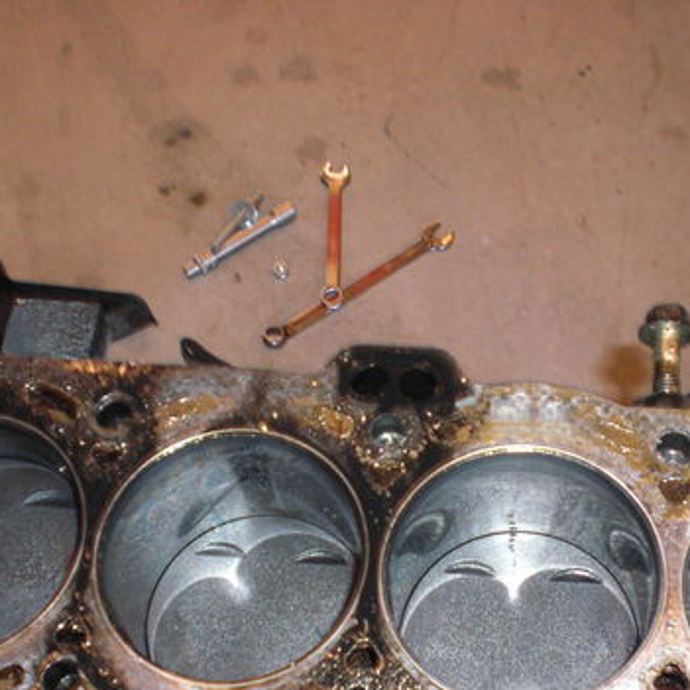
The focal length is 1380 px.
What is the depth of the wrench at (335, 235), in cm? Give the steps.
Edges: (335, 167), (335, 308)
Actual size across the line of sight ≈ 10.6 cm
Size in pixels = 308 − 167 = 141 px
Distance = focal length × actual size ÷ size in pixels = 1380 × 10.6 ÷ 141 = 103.7 cm
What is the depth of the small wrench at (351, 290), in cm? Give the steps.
Edges: (263, 341), (449, 231)
Actual size across the line of sight ≈ 16.2 cm
Size in pixels = √((449 − 263)² + (341 − 231)²) = 216 px
Distance = focal length × actual size ÷ size in pixels = 1380 × 16.2 ÷ 216 = 103.5 cm
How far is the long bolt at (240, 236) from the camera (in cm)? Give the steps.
Edges: (183, 272), (292, 205)
Actual size across the line of sight ≈ 10.1 cm
Size in pixels = √((292 − 183)² + (272 − 205)²) = 128 px
Distance = focal length × actual size ÷ size in pixels = 1380 × 10.1 ÷ 128 = 108.9 cm
